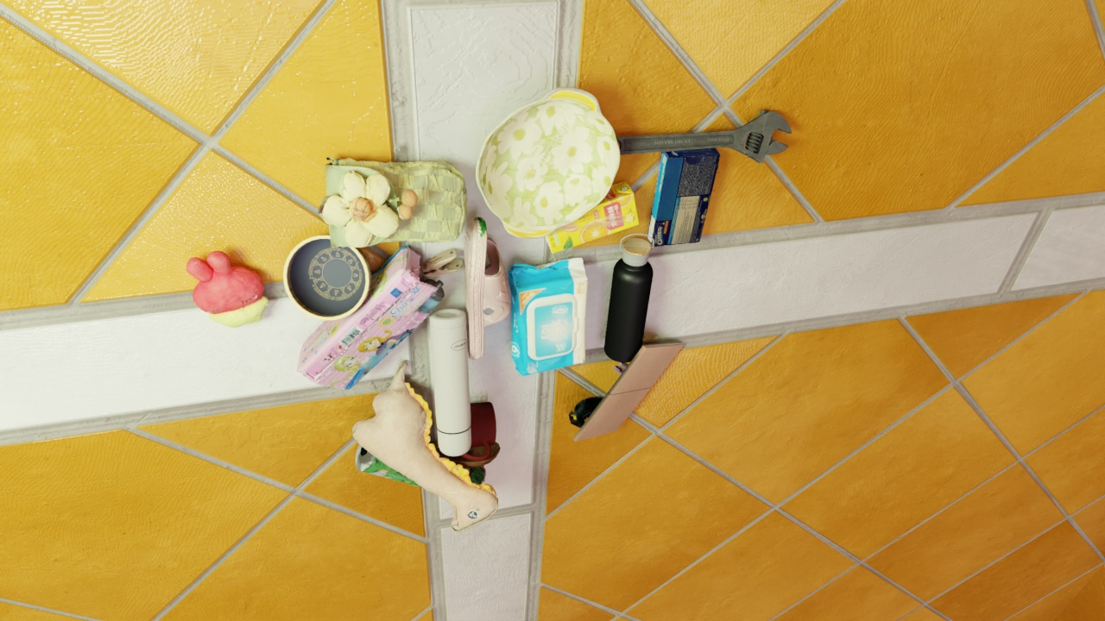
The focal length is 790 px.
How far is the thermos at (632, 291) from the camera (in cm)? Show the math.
Edges: (638, 233), (620, 363)
True size parallel to the image plane ~ 20.4 cm
Size in the image = sqrt((638 - 620)**2 + (363 - 233)**2) = 131 px
Depth = focal length * true size / size in the image = 790 * 20.4 / 131 = 123.0 cm
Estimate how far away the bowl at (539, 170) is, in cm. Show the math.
Edges: (484, 200), (613, 128)
True size parallel to the image plane ~ 19.4 cm
Size in the image = sqrt((613 - 484)**2 + (200 - 128)**2) = 148 px
Depth = focal length * true size / size in the image = 790 * 19.4 / 148 = 103.6 cm
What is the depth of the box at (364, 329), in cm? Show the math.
Edges: (298, 372), (419, 255)
True size parallel to the image plane ~ 23.8 cm
Size in the image = sqrt((419 - 298)**2 + (372 - 255)**2) = 168 px
Depth = focal length * true size / size in the image = 790 * 23.8 / 168 = 111.9 cm
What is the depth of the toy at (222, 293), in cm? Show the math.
Edges: (192, 298), (267, 298)
True size parallel to the image plane ~ 9.9 cm
Size in the image = 267 - 192 = 75 px
Depth = focal length * true size / size in the image = 790 * 9.9 / 75 = 104.3 cm
